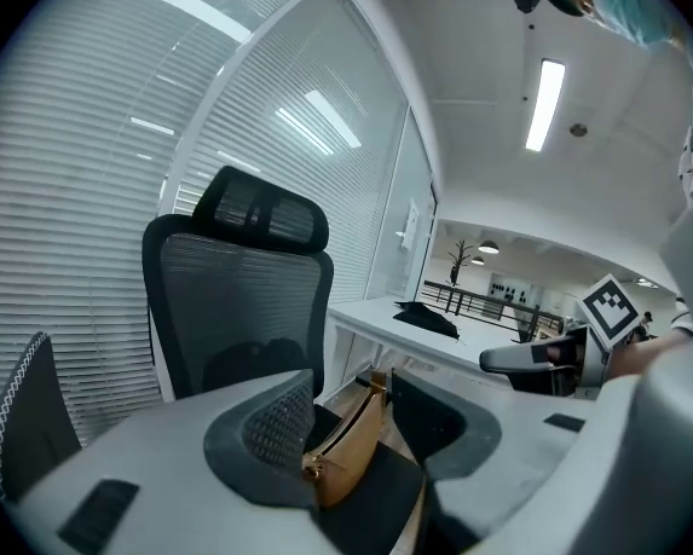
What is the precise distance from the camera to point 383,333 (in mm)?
715

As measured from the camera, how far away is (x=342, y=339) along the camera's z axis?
3.796 ft

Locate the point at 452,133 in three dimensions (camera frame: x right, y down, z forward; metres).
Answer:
(1.635, -2.284, 2.181)

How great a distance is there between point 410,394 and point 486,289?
5.331 m

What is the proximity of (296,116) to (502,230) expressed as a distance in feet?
11.202

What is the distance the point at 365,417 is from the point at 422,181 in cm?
225.8

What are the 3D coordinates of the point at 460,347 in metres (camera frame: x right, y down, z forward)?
(0.474, 0.295, 0.657)

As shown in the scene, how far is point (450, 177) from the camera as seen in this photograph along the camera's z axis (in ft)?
9.196

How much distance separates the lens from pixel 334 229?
850 mm

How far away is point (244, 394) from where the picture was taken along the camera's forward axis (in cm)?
6.2

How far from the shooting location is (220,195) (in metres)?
0.328

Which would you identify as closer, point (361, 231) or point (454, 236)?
point (361, 231)

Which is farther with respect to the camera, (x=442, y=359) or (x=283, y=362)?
(x=442, y=359)

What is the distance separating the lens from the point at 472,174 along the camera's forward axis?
2.591 metres

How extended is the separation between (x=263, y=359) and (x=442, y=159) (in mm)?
3285

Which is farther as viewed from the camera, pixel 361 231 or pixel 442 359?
pixel 361 231

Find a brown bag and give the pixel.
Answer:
[347, 450]

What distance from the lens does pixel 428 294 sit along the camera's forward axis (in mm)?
3576
